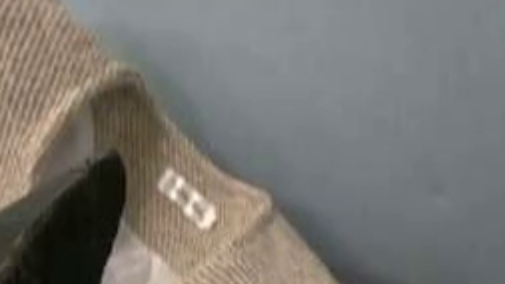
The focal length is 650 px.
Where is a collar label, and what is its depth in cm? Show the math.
Pixel: (188, 203)
Endpoints: (162, 176), (215, 225)
Apparent size = sqrt((215 - 162)**2 + (225 - 176)**2) = 72 px
True size ~ 5.4 cm
Depth = focal length * true size / apparent size = 650 * 5.4 / 72 = 48.8 cm
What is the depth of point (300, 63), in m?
0.49
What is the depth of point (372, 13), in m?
0.46
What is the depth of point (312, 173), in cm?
52.3
